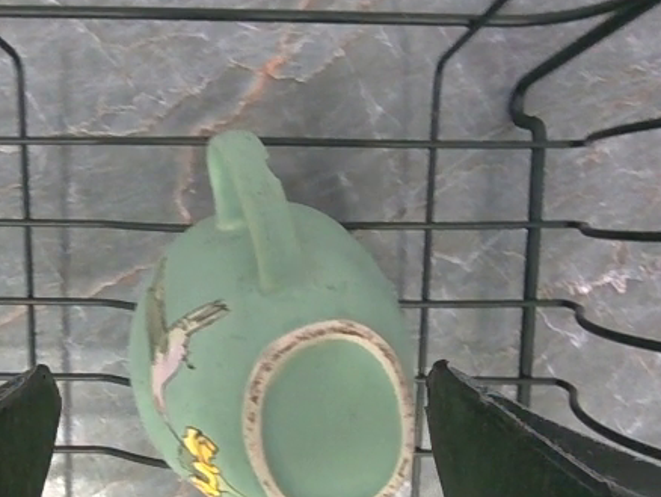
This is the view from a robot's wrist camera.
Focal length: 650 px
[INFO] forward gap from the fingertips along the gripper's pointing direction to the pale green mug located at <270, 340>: 0.6 inches
